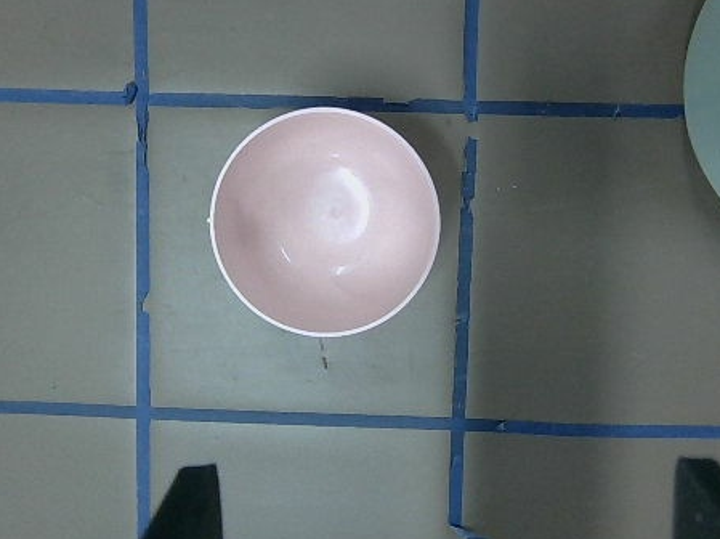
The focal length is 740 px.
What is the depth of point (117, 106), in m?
0.54
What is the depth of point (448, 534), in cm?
57.2
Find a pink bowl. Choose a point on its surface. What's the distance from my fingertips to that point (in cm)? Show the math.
Where the fingertips would meet: pixel (441, 482), depth ≈ 16.0 cm
Pink bowl: pixel (324, 214), depth ≈ 53.8 cm
Forward = object depth − fingertip depth = 53.8 − 16.0 = 37.8 cm
Right of the fingertips ≈ -5.7 cm
Down from the fingertips ≈ -5.7 cm
Distance = √(forward² + right² + down²) = √(37.8² + (-5.7)² + (-5.7)²) = 38.6 cm
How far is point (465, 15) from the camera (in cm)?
52.8
